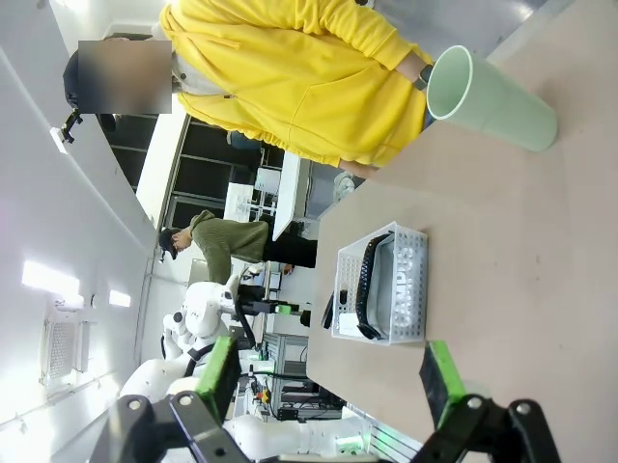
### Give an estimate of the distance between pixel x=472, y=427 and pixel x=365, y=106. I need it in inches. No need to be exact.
28in.

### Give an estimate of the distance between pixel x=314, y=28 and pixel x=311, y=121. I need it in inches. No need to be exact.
8in.

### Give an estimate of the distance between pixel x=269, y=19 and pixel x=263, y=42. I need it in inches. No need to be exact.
2in.

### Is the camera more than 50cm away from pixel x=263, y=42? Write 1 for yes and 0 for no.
1

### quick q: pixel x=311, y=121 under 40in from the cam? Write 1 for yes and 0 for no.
1

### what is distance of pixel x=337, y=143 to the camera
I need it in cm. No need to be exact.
77cm.

